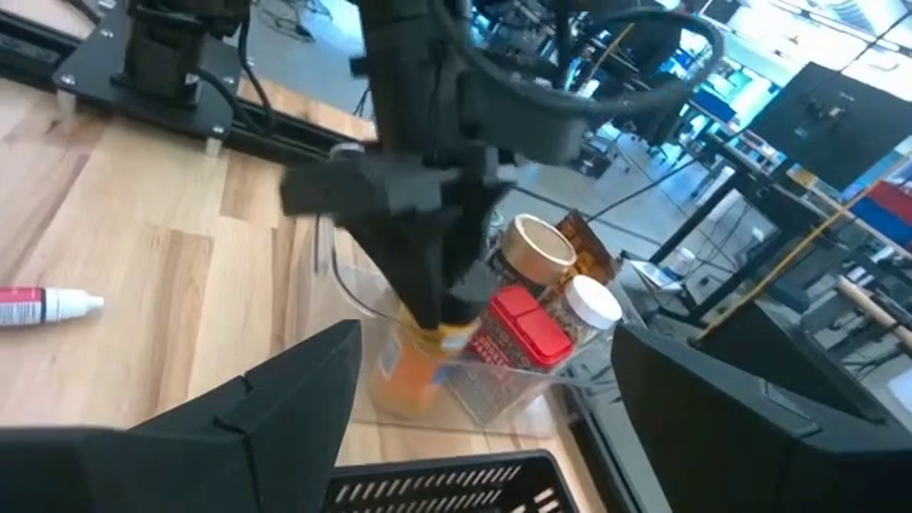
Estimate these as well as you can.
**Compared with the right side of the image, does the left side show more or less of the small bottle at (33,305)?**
More.

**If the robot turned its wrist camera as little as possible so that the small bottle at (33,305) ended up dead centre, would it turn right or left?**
Left.

